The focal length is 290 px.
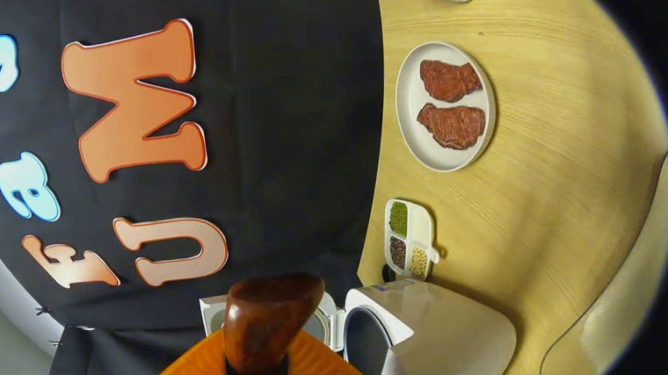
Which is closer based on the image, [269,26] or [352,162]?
[269,26]

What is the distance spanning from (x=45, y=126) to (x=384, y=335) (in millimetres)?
827

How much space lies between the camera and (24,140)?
1.168ft

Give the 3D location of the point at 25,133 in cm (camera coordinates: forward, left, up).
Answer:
(35.2, 71.0, 17.2)

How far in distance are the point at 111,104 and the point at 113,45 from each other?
15.3 centimetres

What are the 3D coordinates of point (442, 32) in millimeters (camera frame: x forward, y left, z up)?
(362, -194, 272)

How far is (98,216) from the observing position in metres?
0.52

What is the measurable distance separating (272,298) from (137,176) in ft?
2.00

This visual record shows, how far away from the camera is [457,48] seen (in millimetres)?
324

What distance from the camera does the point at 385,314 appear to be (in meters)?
0.34

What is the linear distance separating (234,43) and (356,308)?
0.59m

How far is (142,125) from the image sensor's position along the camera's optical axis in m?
0.48

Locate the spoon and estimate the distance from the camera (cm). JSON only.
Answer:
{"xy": [264, 333], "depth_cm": 7.7}

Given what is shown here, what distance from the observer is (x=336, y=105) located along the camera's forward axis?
60.9 centimetres

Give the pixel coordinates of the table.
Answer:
(568, 140)

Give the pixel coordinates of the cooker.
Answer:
(435, 342)

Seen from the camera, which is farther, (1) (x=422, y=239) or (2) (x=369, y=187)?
(2) (x=369, y=187)

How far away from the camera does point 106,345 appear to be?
0.59 metres

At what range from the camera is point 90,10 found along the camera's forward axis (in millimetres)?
304

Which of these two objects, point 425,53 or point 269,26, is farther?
point 269,26

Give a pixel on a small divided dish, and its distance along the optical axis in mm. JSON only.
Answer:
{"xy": [411, 236], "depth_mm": 542}
